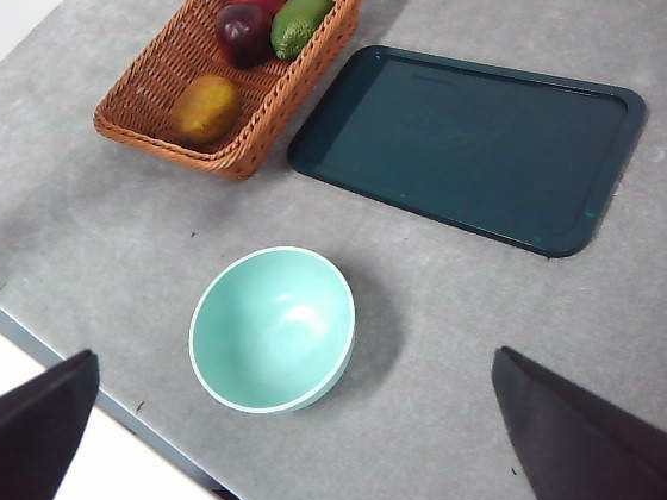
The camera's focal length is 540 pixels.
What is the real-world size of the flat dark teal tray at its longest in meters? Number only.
0.268
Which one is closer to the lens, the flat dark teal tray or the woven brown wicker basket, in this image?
flat dark teal tray
